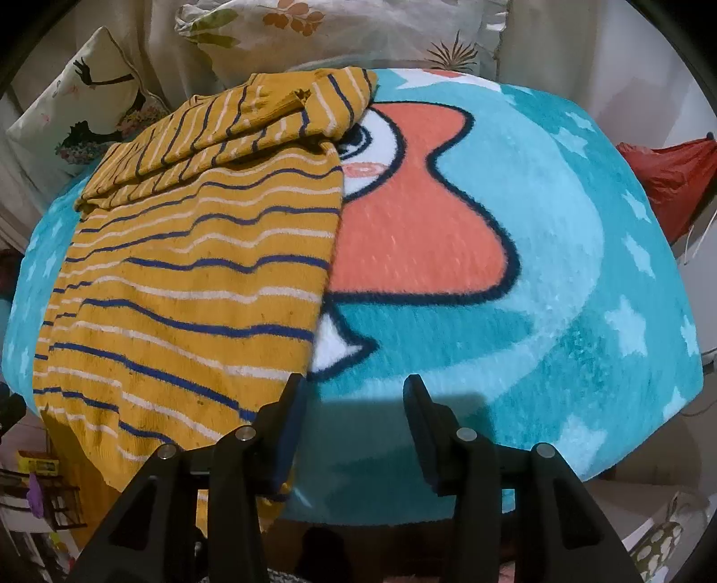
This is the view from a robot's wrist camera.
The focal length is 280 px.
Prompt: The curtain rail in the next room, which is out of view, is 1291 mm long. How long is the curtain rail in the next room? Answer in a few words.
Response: 1291 mm

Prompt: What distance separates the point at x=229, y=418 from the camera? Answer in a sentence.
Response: The distance between the lens and the point at x=229, y=418 is 130 millimeters.

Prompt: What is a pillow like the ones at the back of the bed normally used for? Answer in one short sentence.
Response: It is used to support the head while resting or sleeping.

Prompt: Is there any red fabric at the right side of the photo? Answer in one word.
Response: Yes

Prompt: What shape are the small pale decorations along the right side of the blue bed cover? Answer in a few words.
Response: Five-pointed stars

